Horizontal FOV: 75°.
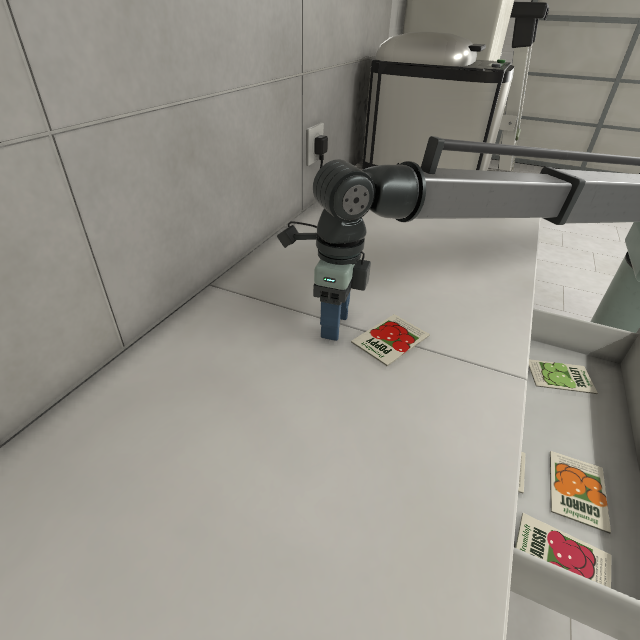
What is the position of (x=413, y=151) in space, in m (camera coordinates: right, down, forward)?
(0.256, -0.461, 1.137)

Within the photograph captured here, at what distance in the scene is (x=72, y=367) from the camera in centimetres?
55.3

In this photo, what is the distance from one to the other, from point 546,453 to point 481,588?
356 mm

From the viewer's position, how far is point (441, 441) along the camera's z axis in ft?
1.69

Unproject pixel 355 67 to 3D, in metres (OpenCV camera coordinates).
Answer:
(0.096, -0.685, 1.127)

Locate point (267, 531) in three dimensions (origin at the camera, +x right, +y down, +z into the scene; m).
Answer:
(-0.053, 0.214, 0.420)

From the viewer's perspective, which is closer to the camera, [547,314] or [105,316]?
[105,316]

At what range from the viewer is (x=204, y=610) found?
364mm

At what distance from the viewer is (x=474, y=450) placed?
0.51m

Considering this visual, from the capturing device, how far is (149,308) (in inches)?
25.79

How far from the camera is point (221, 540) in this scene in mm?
412

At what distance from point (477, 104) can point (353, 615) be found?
108.6 cm

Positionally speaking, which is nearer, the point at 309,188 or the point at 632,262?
the point at 309,188

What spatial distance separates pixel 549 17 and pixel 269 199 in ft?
14.96

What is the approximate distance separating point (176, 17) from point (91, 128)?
20.5 cm

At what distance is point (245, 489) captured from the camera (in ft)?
1.50

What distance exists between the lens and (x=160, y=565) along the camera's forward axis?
39.2 centimetres

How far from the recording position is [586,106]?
4.15m

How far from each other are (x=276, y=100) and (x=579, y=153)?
21.92 inches

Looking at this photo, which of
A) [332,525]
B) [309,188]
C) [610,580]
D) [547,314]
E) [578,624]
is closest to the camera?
[332,525]

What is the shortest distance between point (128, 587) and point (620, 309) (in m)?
1.39

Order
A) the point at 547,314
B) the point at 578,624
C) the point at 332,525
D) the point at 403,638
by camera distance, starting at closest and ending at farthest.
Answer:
the point at 403,638
the point at 332,525
the point at 547,314
the point at 578,624

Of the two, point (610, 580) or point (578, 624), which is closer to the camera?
point (610, 580)
